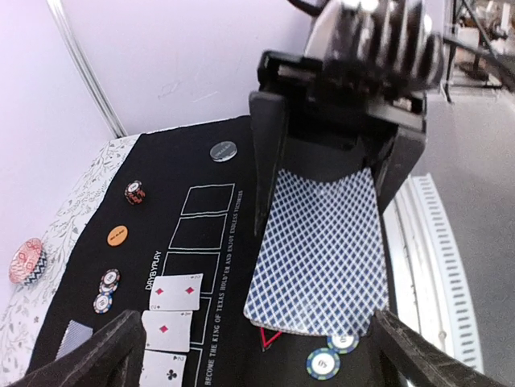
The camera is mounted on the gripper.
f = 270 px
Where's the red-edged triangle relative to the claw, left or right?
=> right
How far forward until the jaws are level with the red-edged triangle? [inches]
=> 5.2
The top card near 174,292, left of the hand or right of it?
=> left
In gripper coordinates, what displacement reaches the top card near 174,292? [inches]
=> 4.9 left; 8.5 down; 8.5 forward
